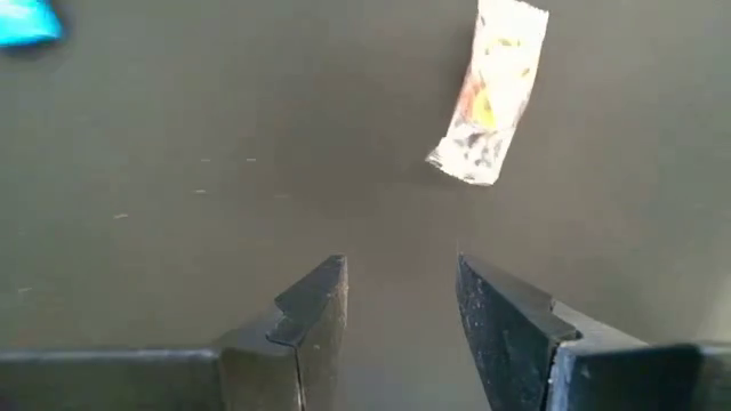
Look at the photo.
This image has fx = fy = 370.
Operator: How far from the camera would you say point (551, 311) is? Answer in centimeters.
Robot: 6.9 cm.
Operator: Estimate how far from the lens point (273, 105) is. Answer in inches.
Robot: 6.3 in.
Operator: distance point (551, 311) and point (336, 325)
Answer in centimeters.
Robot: 4.5 cm.
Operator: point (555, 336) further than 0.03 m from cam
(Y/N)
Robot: Y.
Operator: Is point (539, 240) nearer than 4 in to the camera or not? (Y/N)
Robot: N.
